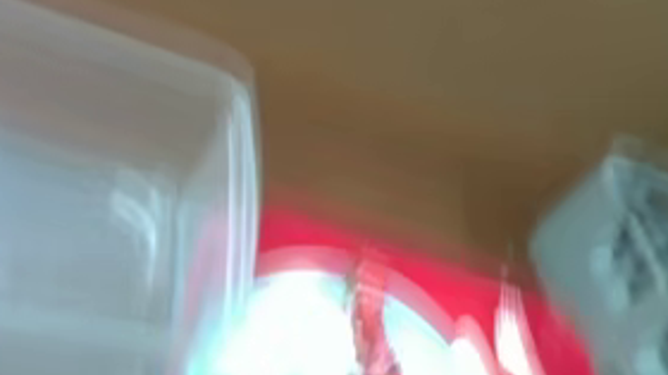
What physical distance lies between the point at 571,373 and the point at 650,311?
0.074 metres

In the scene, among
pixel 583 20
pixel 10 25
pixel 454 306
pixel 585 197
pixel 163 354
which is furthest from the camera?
pixel 583 20

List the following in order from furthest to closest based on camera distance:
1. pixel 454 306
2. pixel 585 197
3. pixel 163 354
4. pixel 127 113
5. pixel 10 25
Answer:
pixel 585 197
pixel 454 306
pixel 127 113
pixel 10 25
pixel 163 354

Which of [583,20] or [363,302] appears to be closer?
[363,302]

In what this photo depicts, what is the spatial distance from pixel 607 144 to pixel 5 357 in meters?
0.627

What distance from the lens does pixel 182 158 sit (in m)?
0.483

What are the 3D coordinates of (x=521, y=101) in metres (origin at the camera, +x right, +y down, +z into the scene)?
(0.181, -0.083, 0.731)

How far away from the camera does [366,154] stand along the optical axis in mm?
637

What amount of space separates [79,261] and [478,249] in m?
0.302

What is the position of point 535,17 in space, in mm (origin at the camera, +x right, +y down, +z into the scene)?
(177, -148, 664)

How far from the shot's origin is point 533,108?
739 mm

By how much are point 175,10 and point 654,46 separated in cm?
42.4

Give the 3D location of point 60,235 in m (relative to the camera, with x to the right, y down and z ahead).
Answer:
(-0.146, 0.027, 0.453)

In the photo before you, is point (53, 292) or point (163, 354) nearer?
point (163, 354)

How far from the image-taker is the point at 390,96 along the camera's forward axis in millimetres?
710

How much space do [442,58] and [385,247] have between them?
22.6 cm

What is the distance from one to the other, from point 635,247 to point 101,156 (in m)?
0.375

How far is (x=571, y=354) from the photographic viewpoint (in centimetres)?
55.9

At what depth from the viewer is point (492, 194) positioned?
2.217ft

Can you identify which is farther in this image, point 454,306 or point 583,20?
point 583,20

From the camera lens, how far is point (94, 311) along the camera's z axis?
42.7 centimetres

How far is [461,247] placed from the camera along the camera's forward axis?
1.992 ft

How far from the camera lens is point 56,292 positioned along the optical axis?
427 millimetres
